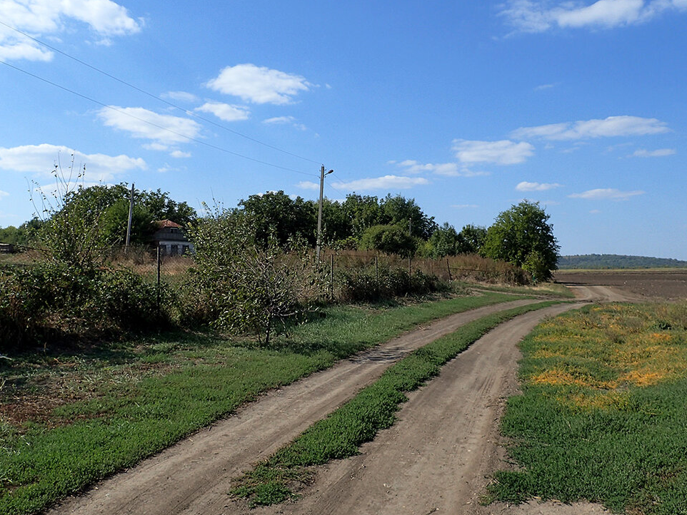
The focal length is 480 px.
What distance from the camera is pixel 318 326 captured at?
1493cm

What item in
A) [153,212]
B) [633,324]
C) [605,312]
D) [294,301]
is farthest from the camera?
[153,212]

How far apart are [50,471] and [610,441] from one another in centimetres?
636

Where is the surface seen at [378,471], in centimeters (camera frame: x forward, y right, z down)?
(522, 38, 235)

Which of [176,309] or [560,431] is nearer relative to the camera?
[560,431]

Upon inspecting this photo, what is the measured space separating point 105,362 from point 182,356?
4.91 feet

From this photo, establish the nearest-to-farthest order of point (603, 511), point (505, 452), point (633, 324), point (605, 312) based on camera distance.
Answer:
1. point (603, 511)
2. point (505, 452)
3. point (633, 324)
4. point (605, 312)

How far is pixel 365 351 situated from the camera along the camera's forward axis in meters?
11.9

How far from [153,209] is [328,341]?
2077 inches

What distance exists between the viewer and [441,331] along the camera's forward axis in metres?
15.7

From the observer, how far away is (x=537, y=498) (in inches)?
185

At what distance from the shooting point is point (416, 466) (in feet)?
17.8

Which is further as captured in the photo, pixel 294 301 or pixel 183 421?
pixel 294 301

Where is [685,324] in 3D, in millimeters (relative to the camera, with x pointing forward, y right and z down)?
(16018, 11220, 2208)

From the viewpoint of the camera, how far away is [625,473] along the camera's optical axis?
16.7 ft

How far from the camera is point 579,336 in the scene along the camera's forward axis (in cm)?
1491

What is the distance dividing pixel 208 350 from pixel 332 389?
3553 millimetres

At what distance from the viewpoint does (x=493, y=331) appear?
16.6 m

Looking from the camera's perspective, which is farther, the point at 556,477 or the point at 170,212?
the point at 170,212

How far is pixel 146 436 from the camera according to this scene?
18.5 feet

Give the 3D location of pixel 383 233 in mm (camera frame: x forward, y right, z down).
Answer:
(42710, 3550, -2097)

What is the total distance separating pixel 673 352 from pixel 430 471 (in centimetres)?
950

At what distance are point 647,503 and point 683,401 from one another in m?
3.85
